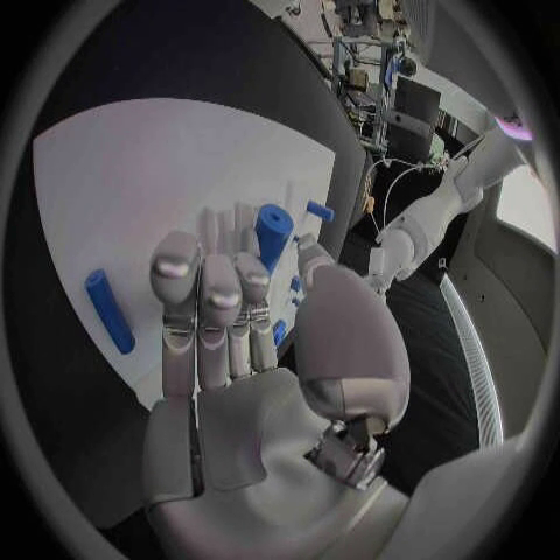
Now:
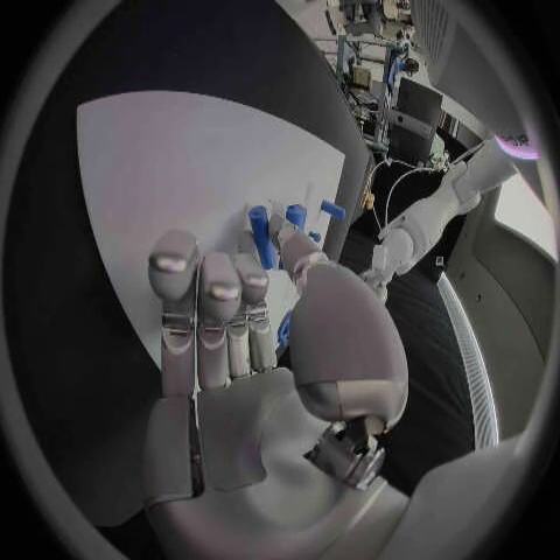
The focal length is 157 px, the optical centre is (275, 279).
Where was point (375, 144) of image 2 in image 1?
[373, 145]
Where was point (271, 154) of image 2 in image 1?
[236, 153]
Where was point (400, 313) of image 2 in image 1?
[401, 317]
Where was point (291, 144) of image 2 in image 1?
[262, 140]
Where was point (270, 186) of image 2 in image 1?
[237, 187]
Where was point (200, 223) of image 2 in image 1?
[153, 233]
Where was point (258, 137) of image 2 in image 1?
[217, 135]
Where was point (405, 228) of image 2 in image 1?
[404, 229]
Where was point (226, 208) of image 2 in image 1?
[183, 215]
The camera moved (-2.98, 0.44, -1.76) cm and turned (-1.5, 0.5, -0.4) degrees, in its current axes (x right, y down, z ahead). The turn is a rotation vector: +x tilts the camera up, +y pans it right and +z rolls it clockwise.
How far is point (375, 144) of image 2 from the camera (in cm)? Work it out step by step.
In image 1: (373, 145)
Lens distortion: too large to triangulate
Estimated depth ≈ 81.3 cm
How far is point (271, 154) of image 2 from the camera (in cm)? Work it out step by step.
In image 1: (236, 153)
Lens distortion: too large to triangulate
Estimated depth ≈ 13.0 cm
